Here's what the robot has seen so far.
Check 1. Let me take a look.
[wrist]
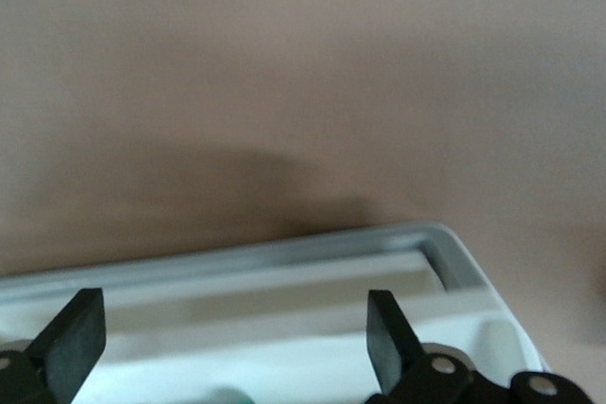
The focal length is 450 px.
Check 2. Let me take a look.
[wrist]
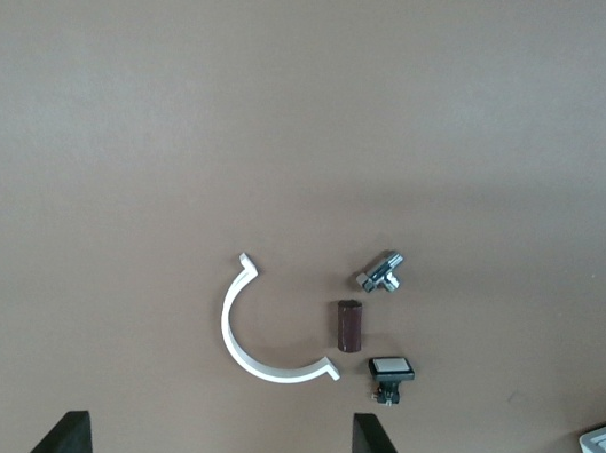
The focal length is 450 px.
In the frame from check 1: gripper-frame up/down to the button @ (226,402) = 7.0 cm down
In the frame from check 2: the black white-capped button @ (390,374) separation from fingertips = 43.9 cm
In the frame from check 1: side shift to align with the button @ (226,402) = 0.9 cm to the left
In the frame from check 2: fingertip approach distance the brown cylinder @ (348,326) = 37.7 cm
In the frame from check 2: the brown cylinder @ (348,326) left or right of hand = right
